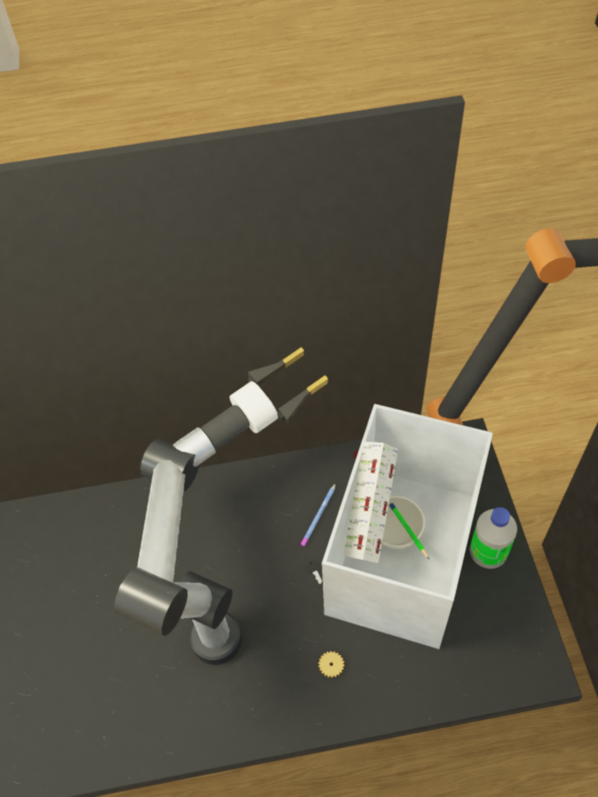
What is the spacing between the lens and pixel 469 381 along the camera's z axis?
143.0cm

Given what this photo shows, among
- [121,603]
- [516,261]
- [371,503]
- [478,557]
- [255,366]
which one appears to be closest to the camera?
[121,603]

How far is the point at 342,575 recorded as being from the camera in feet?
4.306

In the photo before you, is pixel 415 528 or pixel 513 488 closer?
pixel 415 528

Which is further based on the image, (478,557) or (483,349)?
(478,557)

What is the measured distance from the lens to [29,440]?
210.9 centimetres

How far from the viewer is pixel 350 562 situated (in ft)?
5.021

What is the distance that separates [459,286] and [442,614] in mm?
1707

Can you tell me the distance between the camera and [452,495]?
159.6cm

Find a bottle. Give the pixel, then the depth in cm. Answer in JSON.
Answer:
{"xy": [493, 538], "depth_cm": 143.2}

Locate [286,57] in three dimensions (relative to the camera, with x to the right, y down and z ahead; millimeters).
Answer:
(-53, -1408, 3569)

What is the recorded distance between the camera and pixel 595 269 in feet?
9.370

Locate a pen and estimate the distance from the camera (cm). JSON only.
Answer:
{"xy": [318, 515], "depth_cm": 157.8}

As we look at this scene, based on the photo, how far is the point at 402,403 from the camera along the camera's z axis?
2272mm

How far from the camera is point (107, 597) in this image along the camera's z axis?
1516mm

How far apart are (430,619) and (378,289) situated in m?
0.788

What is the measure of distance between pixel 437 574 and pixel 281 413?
0.408 m

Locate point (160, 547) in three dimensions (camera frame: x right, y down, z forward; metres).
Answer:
(-0.187, 0.201, 1.163)

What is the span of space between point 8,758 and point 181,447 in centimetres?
56.7
